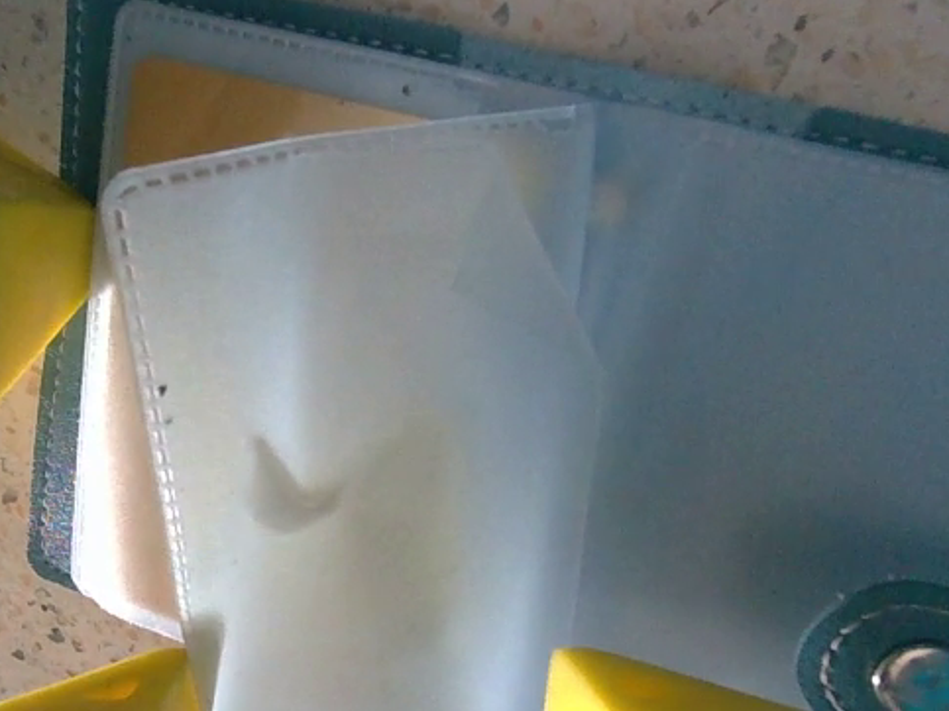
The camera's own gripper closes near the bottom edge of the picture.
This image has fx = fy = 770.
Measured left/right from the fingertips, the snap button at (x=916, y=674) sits 0.069 m right.
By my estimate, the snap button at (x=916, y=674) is 0.097 m from the camera.
